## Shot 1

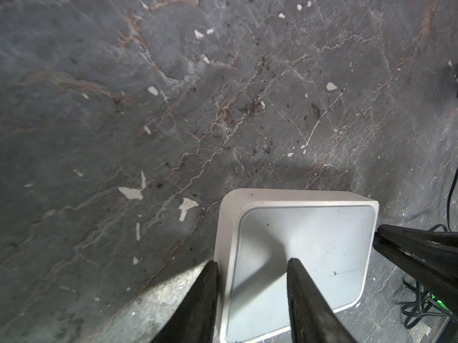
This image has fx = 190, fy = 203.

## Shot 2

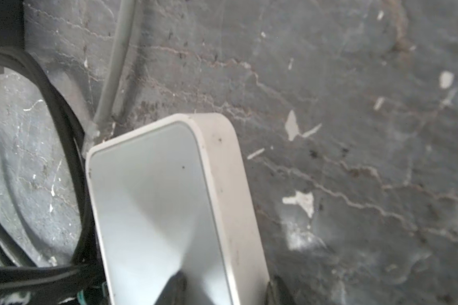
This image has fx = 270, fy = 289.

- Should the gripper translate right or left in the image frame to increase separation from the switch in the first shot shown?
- left
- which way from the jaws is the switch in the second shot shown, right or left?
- left
